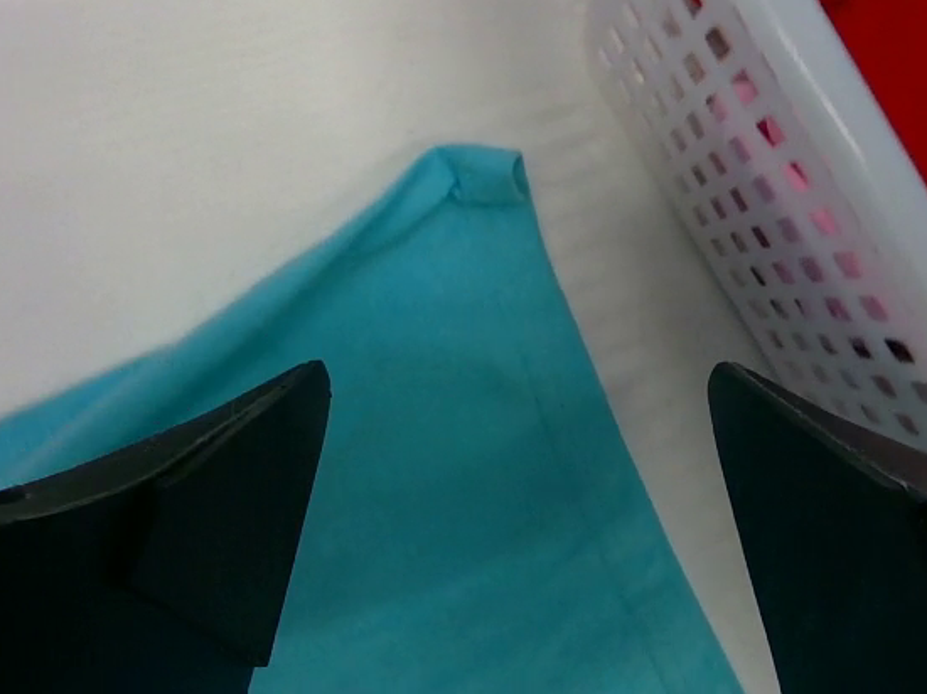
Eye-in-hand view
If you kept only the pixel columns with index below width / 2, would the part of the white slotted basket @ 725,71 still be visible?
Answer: no
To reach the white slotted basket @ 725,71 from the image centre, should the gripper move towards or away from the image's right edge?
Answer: towards
